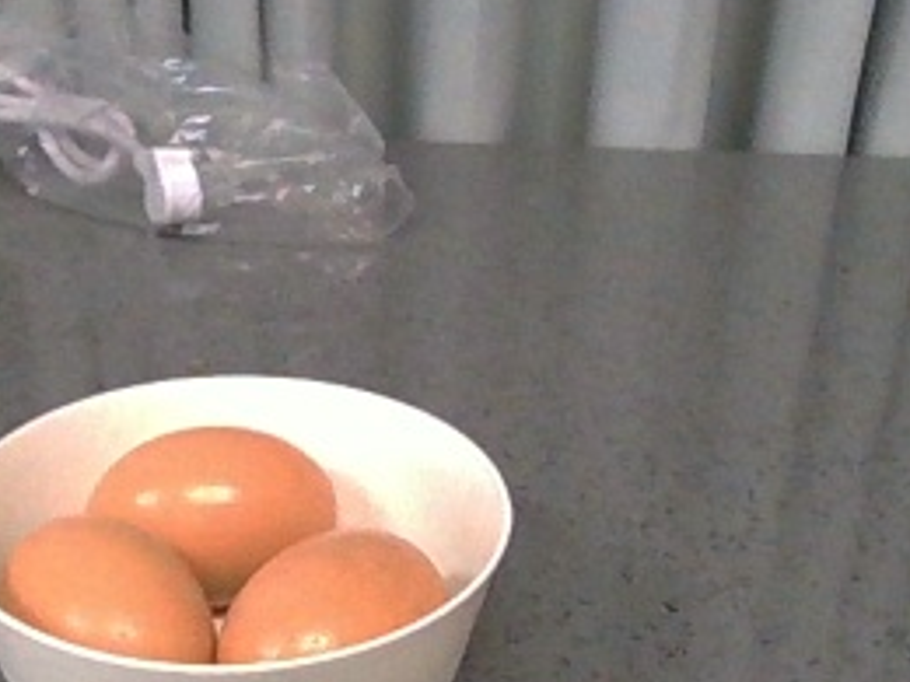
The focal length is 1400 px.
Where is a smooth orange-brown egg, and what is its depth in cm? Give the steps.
Location: (344, 585)
Edge pixels: (226, 617), (433, 565)
Size in pixels = sqrt((433 - 226)^2 + (617 - 565)^2) = 213 px
True size: about 4.4 cm
Depth = focal length * true size / size in pixels = 1400 * 4.4 / 213 = 28.9 cm
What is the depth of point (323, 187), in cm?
58.2
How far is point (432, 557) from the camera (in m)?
0.32
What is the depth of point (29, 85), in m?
0.64
